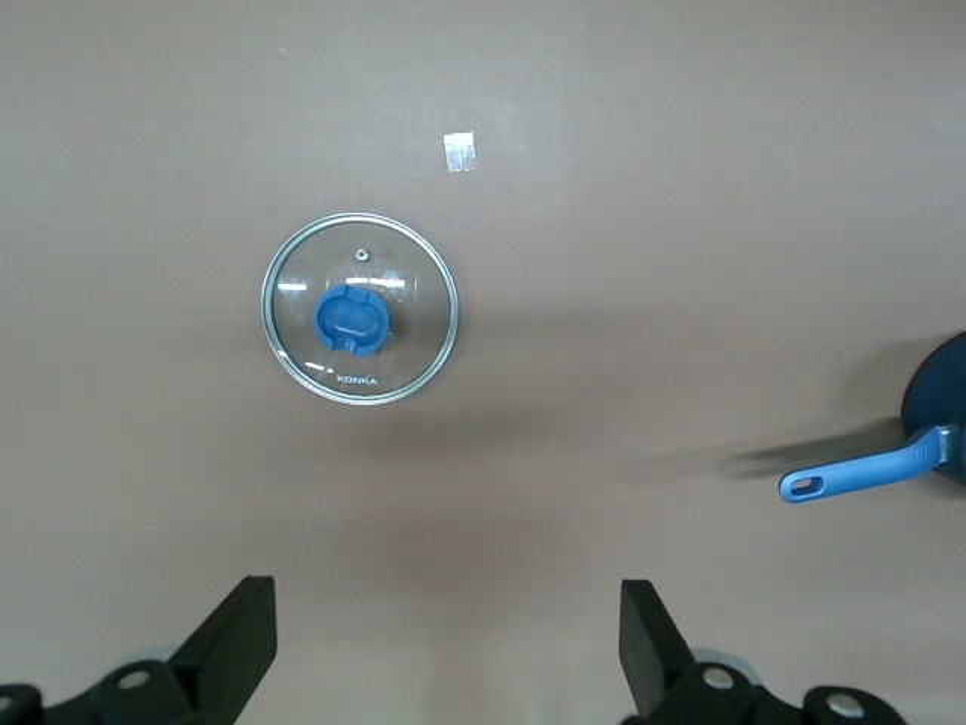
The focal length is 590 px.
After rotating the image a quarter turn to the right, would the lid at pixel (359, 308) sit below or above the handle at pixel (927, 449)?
above
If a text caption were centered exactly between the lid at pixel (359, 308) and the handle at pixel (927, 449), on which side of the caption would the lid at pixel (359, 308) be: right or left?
left
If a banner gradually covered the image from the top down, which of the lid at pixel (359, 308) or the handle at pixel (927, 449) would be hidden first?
the lid
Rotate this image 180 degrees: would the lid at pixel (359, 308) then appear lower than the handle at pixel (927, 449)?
yes
